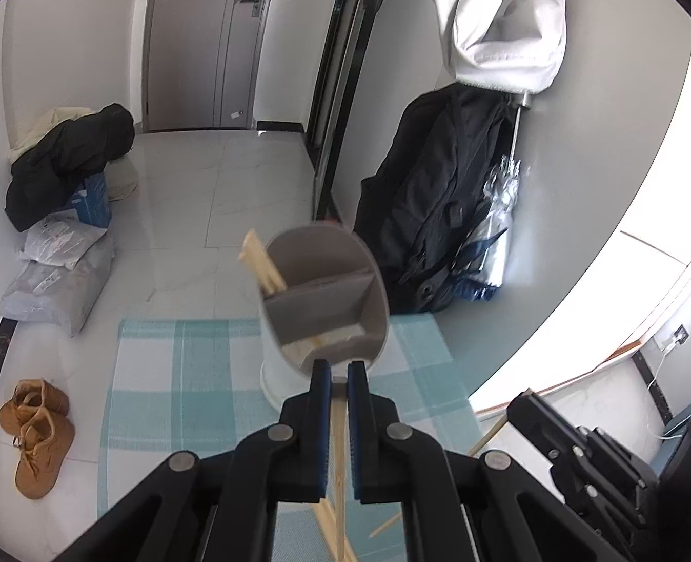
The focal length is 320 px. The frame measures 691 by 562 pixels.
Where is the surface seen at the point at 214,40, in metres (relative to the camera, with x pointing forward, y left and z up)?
(1.545, 0.869, 1.652)

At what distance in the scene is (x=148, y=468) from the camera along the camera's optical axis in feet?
0.741

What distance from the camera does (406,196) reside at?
438 mm

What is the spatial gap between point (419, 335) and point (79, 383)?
0.864 metres

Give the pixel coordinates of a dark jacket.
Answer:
(71, 160)

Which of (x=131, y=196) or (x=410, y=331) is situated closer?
(x=410, y=331)

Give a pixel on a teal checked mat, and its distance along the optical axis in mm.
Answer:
(174, 381), 306 mm

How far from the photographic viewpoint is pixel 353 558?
0.210 meters

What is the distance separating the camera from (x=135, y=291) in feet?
2.836

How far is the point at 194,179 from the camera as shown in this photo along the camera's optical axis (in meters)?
1.430

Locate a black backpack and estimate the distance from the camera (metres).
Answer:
[440,212], 0.441 metres

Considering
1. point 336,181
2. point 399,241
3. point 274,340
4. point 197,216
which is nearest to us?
point 274,340

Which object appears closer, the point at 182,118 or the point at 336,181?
the point at 336,181

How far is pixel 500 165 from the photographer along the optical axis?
0.410 meters

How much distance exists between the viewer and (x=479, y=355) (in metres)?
0.522

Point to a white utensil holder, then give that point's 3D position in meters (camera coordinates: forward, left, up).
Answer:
[327,299], at (0.277, 0.016, -0.016)

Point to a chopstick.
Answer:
(339, 438)

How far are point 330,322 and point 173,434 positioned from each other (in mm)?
204

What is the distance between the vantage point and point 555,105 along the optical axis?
32.9 cm

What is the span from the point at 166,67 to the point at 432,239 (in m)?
2.276

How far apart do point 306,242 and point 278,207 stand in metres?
1.175

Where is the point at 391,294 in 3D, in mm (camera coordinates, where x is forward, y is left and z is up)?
(530, -78, -23)
